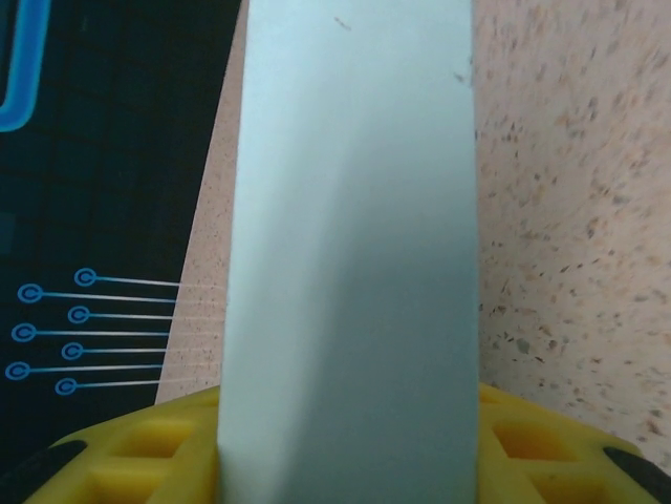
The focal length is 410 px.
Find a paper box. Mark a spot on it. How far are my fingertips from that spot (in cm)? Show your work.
Where the fingertips would meet: pixel (341, 401), depth: about 9.3 cm
Paper box: pixel (351, 242), depth: about 6.6 cm
Forward = object depth - fingertip depth = 6.6 - 9.3 = -2.7 cm
Right of the fingertips: about 0.1 cm
Down from the fingertips: about -3.6 cm
Distance = sqrt(forward^2 + right^2 + down^2) = sqrt((-2.7)^2 + 0.1^2 + (-3.6)^2) = 4.5 cm
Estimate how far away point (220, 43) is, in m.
0.382
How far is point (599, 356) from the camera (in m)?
0.119
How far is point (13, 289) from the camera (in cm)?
34.3
